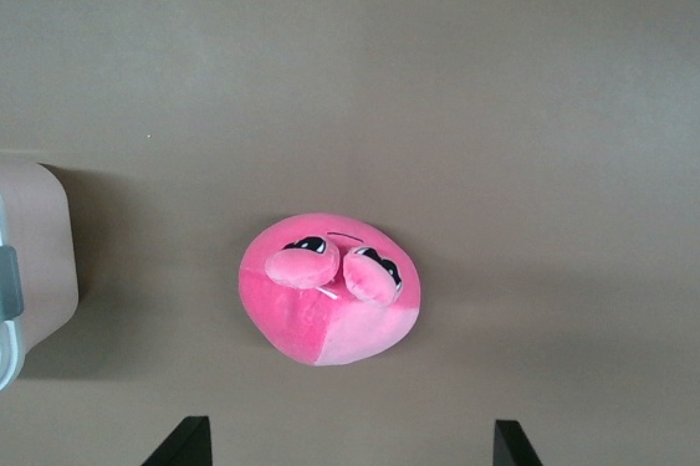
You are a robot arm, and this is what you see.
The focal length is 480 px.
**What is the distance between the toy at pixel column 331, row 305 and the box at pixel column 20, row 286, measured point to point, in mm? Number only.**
275

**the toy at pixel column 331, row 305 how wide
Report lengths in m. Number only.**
0.185

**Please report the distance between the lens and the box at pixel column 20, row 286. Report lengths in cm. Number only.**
42.1

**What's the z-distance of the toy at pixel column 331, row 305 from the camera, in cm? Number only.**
42.6

